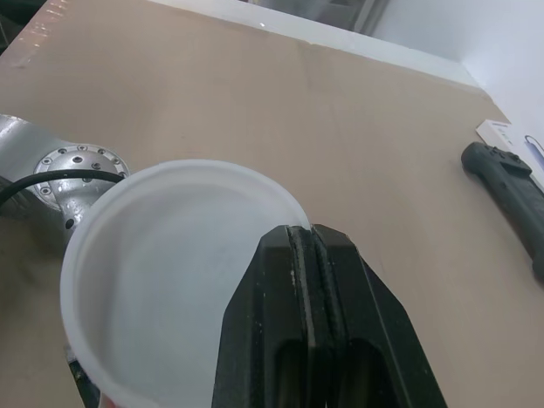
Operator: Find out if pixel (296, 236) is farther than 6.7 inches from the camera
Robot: No
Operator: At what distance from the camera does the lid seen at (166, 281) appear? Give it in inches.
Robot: 3.8 inches
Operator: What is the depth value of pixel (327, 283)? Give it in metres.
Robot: 0.066 metres
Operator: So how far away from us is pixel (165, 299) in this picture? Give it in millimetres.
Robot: 95 millimetres
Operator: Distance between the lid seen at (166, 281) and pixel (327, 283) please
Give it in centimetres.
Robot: 5.2 centimetres
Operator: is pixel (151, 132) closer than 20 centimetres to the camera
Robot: No
